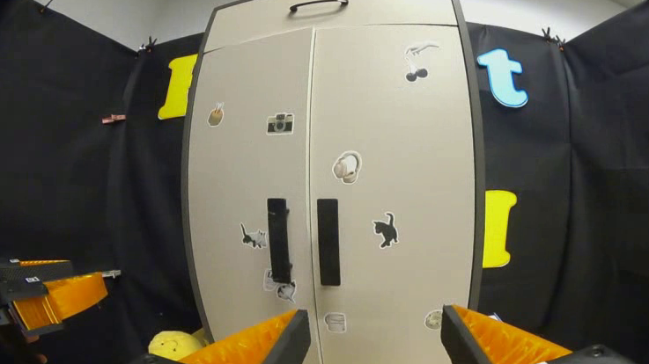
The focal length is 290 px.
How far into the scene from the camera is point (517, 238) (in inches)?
33.56

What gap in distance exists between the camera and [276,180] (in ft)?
1.49

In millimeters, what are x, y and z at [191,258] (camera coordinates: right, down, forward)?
(-263, 163, 492)

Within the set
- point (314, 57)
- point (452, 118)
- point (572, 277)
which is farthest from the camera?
point (572, 277)

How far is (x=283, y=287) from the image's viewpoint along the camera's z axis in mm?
451

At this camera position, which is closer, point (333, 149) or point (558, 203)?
point (333, 149)

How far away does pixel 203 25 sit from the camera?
1149 mm

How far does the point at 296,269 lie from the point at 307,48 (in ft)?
1.41

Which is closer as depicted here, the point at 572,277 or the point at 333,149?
the point at 333,149

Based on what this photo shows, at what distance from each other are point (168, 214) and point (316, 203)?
77.7 cm

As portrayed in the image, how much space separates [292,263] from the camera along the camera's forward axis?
44.6 cm

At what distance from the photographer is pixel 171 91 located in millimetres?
939

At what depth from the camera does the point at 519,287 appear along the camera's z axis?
0.84 m

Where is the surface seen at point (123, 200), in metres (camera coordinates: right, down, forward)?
(-0.787, 0.077, 0.899)

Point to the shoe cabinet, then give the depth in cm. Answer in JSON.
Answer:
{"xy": [332, 205], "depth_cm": 42.8}

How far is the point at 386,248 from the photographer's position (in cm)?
41.4

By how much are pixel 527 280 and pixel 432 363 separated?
74.1cm

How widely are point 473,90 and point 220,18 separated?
0.54m
